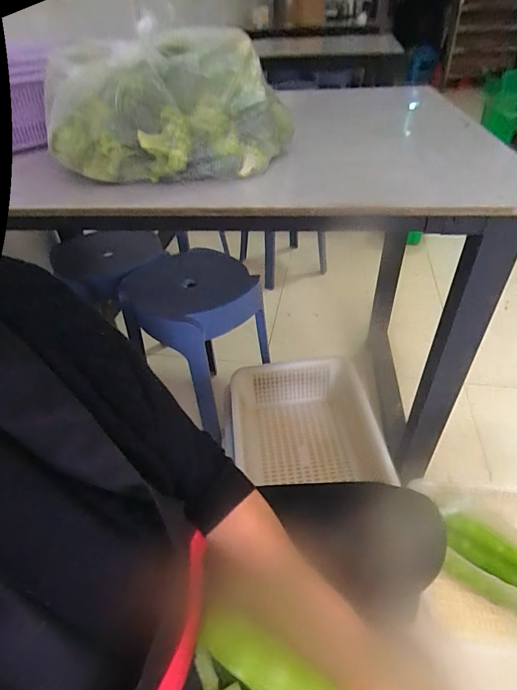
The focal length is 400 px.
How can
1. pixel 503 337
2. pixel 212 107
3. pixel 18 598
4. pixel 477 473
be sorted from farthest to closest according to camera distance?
1. pixel 503 337
2. pixel 477 473
3. pixel 212 107
4. pixel 18 598

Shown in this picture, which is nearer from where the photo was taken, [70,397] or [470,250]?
[70,397]

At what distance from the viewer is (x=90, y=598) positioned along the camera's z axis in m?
0.212

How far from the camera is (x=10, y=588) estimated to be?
188 millimetres

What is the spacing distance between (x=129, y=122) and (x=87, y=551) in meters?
0.431

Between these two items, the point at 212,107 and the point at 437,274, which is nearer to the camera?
the point at 212,107

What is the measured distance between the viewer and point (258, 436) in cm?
97.8

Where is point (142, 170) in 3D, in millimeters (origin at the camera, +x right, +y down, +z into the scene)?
(-136, -206, 472)

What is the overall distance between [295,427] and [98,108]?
2.445ft

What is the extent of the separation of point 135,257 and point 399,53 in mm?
1682

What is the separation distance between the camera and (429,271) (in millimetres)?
1636

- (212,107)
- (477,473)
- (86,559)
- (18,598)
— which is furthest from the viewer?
(477,473)

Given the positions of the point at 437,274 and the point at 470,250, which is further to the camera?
the point at 437,274

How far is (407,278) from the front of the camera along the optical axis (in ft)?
5.509

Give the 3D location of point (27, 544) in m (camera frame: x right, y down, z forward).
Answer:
(-0.111, 0.096, 0.193)

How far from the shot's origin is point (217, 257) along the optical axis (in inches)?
36.38

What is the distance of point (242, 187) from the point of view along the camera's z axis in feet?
1.631

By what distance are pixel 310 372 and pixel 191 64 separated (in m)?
0.678

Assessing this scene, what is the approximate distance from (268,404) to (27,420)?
0.825 metres

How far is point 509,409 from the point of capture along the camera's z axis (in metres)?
1.088

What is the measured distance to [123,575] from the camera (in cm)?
22.5

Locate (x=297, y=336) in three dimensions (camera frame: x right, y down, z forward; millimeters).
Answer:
(148, -32, 1527)

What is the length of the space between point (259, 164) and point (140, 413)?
0.361 metres
